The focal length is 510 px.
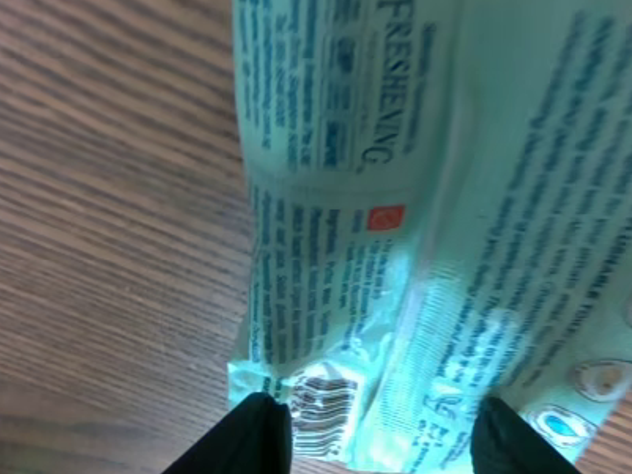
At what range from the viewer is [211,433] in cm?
7.8

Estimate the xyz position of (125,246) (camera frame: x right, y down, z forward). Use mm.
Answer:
(-42, 2, 121)

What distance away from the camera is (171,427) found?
0.15 m

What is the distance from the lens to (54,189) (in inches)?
4.58

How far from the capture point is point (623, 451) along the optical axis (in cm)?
12.0

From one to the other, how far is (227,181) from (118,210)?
0.089 ft

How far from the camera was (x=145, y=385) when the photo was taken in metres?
0.15

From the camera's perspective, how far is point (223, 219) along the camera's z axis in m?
0.11

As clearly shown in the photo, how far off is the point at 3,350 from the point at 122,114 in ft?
0.29

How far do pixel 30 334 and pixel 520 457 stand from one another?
130 millimetres

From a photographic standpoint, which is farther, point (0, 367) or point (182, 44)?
point (0, 367)

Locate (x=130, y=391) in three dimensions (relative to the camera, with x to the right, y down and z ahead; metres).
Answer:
(-0.052, 0.043, 0.150)

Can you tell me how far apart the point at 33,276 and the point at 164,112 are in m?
0.06

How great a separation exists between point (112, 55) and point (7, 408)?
12.5 cm

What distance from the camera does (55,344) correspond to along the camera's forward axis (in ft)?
0.48

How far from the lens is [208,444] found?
7.4 centimetres

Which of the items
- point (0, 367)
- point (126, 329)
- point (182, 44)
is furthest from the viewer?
point (0, 367)

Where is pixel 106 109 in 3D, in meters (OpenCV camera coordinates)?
(-0.040, -0.024, 0.103)

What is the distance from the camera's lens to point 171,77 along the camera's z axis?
9.6 cm

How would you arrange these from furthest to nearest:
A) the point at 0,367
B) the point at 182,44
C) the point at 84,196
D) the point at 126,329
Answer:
the point at 0,367
the point at 126,329
the point at 84,196
the point at 182,44

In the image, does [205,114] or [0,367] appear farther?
[0,367]

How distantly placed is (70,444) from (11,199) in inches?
3.57

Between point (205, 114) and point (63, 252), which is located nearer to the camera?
point (205, 114)
